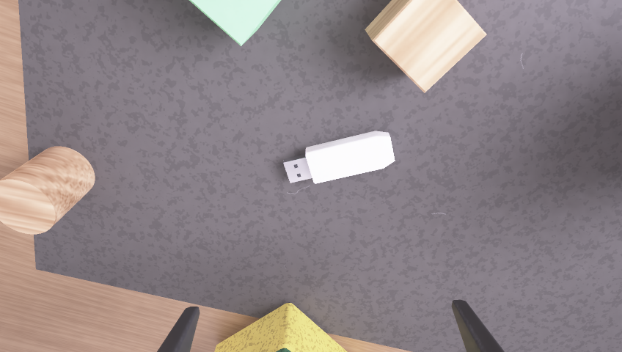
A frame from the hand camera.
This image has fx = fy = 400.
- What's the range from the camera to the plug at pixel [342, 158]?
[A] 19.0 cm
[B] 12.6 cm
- A
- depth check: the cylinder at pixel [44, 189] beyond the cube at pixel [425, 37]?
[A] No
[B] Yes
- B
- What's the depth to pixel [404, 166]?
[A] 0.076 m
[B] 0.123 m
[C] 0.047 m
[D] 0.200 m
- D
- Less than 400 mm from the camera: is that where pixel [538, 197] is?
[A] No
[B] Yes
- B
